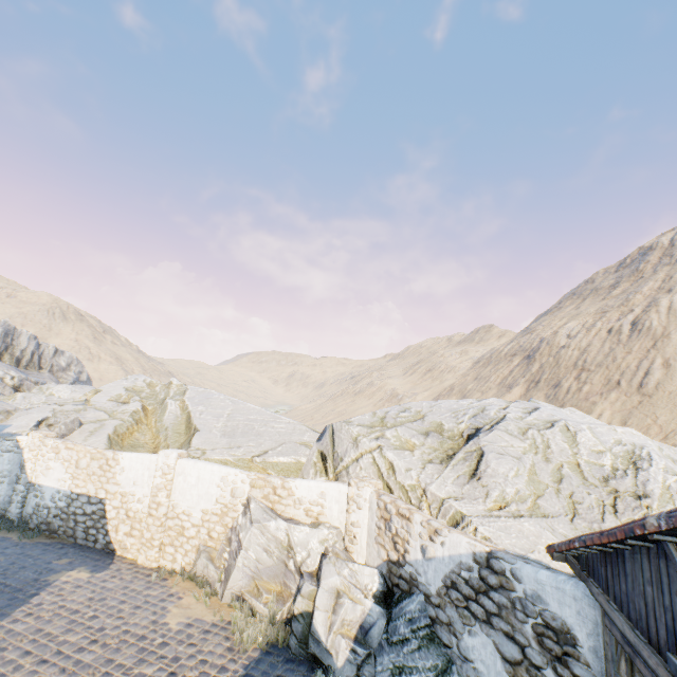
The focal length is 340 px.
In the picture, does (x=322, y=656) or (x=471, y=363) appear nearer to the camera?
(x=322, y=656)

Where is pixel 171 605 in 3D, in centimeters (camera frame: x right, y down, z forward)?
(-403, 647, 820)

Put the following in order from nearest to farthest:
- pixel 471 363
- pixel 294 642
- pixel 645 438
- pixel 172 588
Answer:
pixel 294 642 → pixel 172 588 → pixel 645 438 → pixel 471 363

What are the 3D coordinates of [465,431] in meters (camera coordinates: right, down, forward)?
(4.52, 3.28, 12.00)

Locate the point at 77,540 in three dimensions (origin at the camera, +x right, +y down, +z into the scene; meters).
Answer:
(-8.63, 6.67, 11.20)

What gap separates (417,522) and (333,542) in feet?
8.81

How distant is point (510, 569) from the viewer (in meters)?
4.95

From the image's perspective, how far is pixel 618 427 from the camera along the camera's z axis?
40.3 ft

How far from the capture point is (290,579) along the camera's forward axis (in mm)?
8289

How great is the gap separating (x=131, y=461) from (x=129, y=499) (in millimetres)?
1166

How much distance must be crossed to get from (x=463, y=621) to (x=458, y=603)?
23 cm

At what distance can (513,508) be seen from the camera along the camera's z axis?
7.93 m

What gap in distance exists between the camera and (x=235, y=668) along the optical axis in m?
6.41

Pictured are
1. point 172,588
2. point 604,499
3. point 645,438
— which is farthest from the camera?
point 645,438

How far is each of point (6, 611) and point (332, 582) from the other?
7244 millimetres

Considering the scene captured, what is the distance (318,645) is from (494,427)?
314 inches

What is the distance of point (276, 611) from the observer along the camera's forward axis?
7.82 metres

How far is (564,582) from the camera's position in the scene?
170 inches

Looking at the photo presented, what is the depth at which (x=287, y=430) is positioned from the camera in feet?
50.4

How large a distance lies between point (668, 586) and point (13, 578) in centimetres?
1335

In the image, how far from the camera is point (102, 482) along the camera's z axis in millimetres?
11461

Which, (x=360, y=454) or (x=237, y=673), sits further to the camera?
(x=360, y=454)
